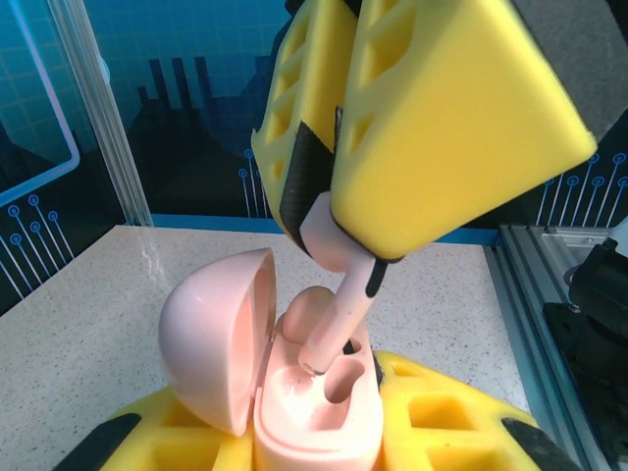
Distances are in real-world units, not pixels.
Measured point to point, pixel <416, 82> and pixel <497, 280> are 23.1 inches apart.
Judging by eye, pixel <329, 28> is 3.3 inches from the camera.
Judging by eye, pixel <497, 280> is 22.4 inches from the camera.
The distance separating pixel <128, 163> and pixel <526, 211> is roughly 29.7 inches.
